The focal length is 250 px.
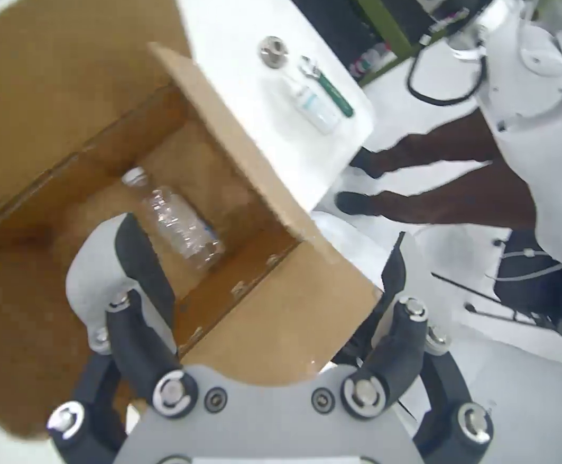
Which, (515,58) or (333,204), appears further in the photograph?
(333,204)

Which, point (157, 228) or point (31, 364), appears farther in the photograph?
point (157, 228)

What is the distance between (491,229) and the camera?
173.1 centimetres

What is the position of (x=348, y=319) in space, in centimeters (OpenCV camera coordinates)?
(7.9, 10.2, 30.1)

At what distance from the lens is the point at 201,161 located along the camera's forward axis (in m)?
0.40

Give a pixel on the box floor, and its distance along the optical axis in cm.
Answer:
(174, 223), 36.6 cm

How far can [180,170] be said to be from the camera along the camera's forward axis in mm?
390

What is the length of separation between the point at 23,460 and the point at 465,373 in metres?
0.74

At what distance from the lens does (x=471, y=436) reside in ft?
0.21

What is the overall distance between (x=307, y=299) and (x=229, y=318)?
9.1 centimetres

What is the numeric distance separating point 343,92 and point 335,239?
18.62 inches

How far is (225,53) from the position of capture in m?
0.42

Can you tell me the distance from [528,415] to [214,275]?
0.48m

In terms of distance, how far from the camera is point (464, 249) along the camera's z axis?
165.2cm

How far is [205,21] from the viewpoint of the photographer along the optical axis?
0.41 metres

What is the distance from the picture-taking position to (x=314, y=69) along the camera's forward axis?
0.48 metres

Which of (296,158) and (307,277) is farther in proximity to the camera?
(296,158)

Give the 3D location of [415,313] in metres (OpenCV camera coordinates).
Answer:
(0.044, 0.027, 0.084)
